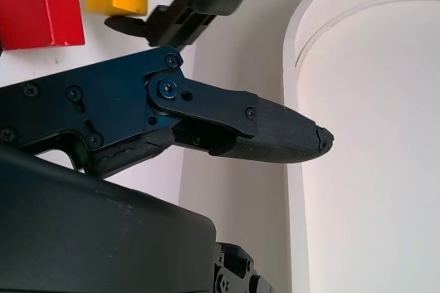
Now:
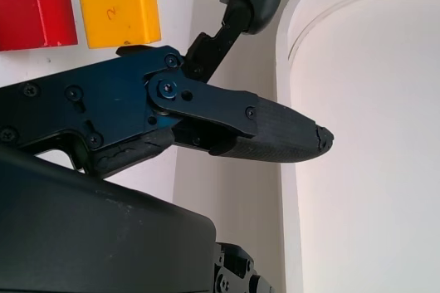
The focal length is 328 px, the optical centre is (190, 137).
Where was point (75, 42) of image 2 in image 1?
[83, 43]
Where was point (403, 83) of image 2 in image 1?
[412, 91]
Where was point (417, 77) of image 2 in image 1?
[426, 85]
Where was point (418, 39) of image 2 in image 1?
[428, 47]
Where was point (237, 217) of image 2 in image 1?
[242, 224]
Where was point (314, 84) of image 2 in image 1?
[321, 91]
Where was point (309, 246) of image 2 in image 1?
[315, 256]
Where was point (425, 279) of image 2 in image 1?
[436, 292]
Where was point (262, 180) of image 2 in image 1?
[268, 187]
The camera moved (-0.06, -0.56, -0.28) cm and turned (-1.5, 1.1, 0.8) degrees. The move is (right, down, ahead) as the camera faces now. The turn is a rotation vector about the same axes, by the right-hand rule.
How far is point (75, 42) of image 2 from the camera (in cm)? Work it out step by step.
In image 1: (83, 43)
Lens distortion: small
Without the rotation = (83, 43) rotated by (1.5, -1.1, -0.8) degrees = (74, 35)
Disparity in y = 35 − 42 = -7 px, too small to triangulate
Estimated depth ≈ 28.1 cm
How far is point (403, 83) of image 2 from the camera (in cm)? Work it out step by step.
In image 1: (412, 91)
Lens distortion: small
Without the rotation = (412, 91) rotated by (1.5, -1.1, -0.8) degrees = (403, 80)
Disparity in y = 80 − 83 = -3 px, too small to triangulate
Estimated depth ≈ 65.5 cm
